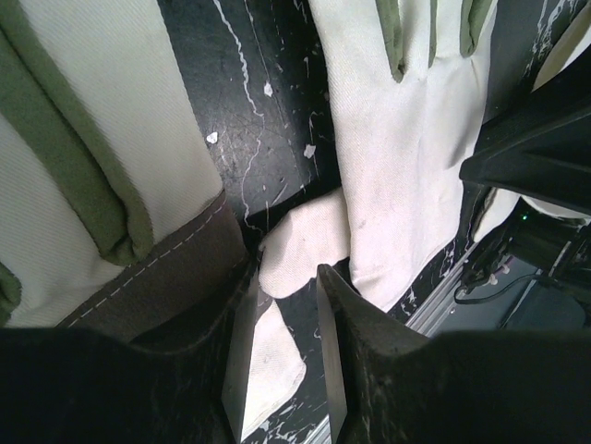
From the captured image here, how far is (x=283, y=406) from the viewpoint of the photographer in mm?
254

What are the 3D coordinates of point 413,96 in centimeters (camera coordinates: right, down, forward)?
(5.4, -5.6, 15.7)

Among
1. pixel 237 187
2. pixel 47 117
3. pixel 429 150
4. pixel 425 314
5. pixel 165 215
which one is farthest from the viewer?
pixel 425 314

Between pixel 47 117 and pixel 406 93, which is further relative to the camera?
pixel 406 93

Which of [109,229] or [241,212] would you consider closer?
[109,229]

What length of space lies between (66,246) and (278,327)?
0.12 m

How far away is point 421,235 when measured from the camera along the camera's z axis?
0.801 ft

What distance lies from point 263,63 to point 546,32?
10.56 inches

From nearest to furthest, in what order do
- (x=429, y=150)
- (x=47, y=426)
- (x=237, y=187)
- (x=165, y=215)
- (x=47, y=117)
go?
(x=47, y=426) < (x=47, y=117) < (x=165, y=215) < (x=237, y=187) < (x=429, y=150)

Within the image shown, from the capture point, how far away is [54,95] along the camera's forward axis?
0.258ft

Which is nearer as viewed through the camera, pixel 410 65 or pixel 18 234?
pixel 18 234

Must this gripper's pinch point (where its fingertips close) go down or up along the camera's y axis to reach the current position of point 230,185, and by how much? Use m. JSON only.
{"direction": "up", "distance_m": 0.033}

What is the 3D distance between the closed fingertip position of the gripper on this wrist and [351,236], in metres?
0.04

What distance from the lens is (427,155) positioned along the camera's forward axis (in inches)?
8.08

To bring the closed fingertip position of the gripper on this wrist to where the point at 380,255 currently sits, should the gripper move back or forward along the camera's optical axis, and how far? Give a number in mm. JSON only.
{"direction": "forward", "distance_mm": 53}

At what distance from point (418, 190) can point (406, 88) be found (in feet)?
0.23

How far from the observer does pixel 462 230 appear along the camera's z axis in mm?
347

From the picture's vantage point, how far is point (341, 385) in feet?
0.24

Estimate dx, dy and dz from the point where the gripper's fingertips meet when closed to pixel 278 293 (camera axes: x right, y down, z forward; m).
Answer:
(-0.004, 0.011, 0.009)

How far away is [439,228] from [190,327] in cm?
22.9

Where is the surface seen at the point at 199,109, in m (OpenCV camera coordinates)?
(-0.028, -0.036, 0.114)

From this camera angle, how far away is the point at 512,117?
23.0 centimetres

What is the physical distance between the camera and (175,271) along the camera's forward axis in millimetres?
114

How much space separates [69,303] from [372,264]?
150mm

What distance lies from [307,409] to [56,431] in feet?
0.95

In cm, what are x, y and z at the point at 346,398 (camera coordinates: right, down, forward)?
(1.1, 3.3, 6.8)

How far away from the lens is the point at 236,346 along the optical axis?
0.294 ft
